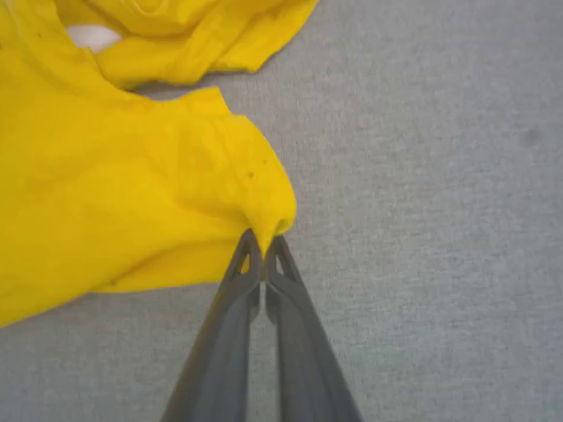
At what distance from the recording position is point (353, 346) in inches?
5.95

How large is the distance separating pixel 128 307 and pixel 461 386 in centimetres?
17.6

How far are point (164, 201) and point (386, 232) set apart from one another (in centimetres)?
11.7

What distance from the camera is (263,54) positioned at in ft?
0.60

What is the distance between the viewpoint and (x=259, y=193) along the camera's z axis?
12.5cm

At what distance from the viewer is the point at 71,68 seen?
0.14 m

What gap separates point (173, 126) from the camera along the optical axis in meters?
0.14

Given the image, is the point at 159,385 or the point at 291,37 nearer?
the point at 159,385

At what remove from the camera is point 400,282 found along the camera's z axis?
0.16 metres

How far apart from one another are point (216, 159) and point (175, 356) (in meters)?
0.10

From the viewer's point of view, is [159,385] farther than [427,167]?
No

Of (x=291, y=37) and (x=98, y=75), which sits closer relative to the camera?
(x=98, y=75)

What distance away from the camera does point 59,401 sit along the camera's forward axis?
0.462ft

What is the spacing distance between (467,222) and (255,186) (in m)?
0.12

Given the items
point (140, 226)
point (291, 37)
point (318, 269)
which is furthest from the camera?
point (291, 37)

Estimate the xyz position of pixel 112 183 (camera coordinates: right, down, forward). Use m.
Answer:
(-0.087, -0.014, 0.141)

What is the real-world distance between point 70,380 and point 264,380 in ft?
0.35

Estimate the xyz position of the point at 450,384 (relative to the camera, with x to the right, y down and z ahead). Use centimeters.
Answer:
(8.3, 8.6, 14.9)

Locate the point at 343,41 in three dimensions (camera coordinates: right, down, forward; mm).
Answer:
(41, -112, 196)

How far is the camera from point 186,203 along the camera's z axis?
0.448 ft

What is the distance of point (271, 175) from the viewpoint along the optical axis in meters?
0.13

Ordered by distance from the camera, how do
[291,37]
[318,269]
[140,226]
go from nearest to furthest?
[140,226] → [318,269] → [291,37]

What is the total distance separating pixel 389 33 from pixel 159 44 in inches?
5.92
